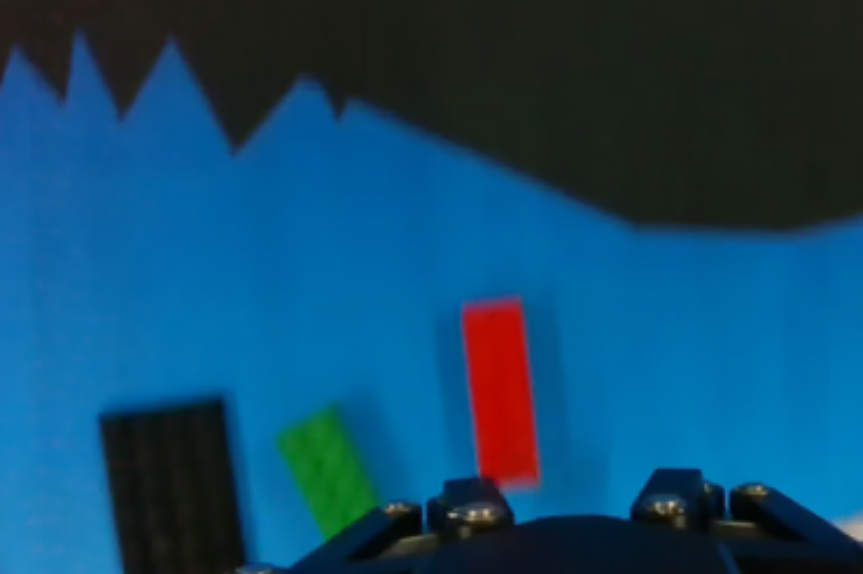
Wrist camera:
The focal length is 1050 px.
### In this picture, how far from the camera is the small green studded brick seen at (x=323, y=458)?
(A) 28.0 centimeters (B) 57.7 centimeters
A

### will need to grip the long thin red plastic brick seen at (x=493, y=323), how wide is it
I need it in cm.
1.6 centimeters

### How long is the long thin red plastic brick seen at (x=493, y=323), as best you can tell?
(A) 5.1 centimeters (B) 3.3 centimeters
A

